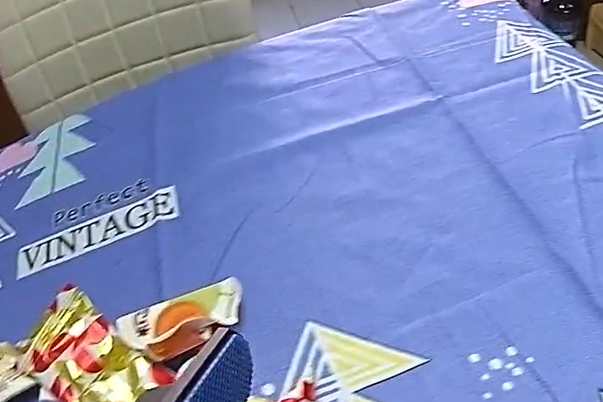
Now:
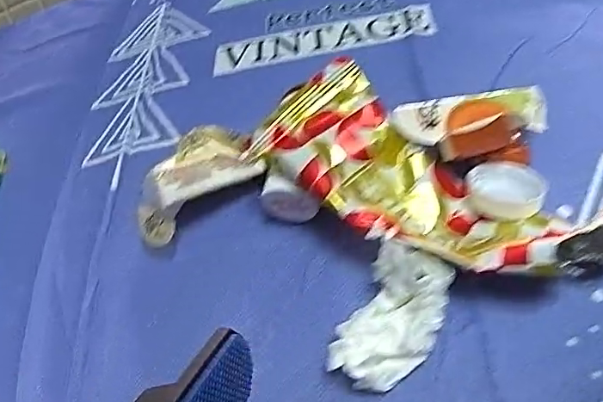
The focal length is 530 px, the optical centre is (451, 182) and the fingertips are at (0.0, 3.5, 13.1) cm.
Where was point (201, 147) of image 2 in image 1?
[0, 361]
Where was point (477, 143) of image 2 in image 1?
[175, 346]
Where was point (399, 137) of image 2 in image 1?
[123, 345]
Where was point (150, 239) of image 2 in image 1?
out of view
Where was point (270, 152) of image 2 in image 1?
[32, 372]
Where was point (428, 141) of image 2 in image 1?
[143, 347]
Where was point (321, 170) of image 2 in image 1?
[64, 385]
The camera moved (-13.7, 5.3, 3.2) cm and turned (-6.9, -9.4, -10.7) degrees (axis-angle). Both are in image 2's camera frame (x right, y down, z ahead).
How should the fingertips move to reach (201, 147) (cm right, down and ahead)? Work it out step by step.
Same point in image 1: (0, 361)
Lens distortion: too large to triangulate
Depth by eye ≈ 27.1 cm
Right of the camera ≈ -13.9 cm
Down from the camera ≈ -1.9 cm
Offset = (right, down, depth) - fingertips = (-13.9, -1.9, 27.1) - (0.0, 3.5, 13.1) = (-13.9, -5.4, 14.0) cm
Between the fingers? no
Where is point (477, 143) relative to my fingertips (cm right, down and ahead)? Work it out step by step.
Same point in image 1: (175, 346)
Lens distortion: too large to triangulate
Depth by eye ≈ 26.6 cm
Right of the camera = (x - centre x) · depth / focal length = (477 - 451) · 26.6 / 530 = 1.3 cm
Down from the camera = (y - centre y) · depth / focal length = (143 - 182) · 26.6 / 530 = -2.0 cm
Offset = (right, down, depth) - fingertips = (1.3, -2.0, 26.6) - (0.0, 3.5, 13.1) = (1.3, -5.5, 13.5) cm
Between the fingers? no
